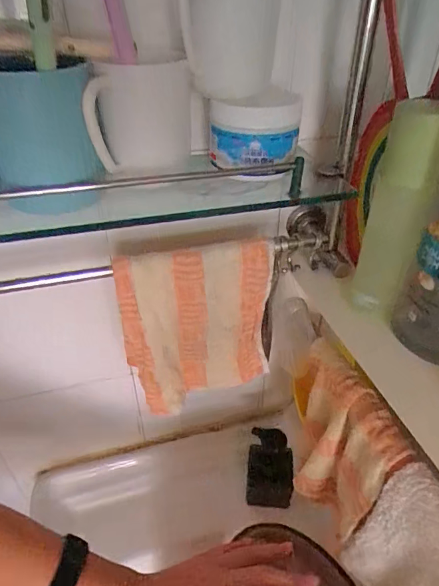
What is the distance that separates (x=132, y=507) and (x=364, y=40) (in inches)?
25.48

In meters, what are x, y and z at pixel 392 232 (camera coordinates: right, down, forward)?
(0.141, -0.049, 0.338)

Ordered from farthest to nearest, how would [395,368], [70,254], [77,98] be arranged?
[70,254] > [395,368] > [77,98]

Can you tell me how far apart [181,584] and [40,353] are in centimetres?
29.6

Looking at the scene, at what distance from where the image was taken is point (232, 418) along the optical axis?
2.186ft

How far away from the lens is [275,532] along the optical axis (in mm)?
488

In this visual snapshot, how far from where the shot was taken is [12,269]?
17.03 inches

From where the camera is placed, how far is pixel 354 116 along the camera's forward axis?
37.4cm

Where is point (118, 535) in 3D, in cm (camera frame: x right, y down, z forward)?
(-14.8, 35.3, 60.5)

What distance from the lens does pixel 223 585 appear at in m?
0.390

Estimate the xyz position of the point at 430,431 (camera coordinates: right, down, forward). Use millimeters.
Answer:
(154, 101, 303)

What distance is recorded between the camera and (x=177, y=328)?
0.444 m

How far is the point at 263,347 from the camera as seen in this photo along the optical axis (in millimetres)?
491

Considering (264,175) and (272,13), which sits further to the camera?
(264,175)

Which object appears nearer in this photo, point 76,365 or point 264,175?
point 264,175

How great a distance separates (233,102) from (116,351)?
33.2 cm

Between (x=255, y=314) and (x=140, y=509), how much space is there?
381 mm

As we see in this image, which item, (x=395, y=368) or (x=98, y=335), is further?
(x=98, y=335)

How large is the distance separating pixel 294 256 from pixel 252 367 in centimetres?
15.0

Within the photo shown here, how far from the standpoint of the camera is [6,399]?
1.754 feet

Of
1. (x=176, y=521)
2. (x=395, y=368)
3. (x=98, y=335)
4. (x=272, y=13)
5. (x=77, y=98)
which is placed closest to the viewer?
(x=77, y=98)

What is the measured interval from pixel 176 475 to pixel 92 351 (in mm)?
263

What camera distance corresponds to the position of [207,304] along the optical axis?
430 mm
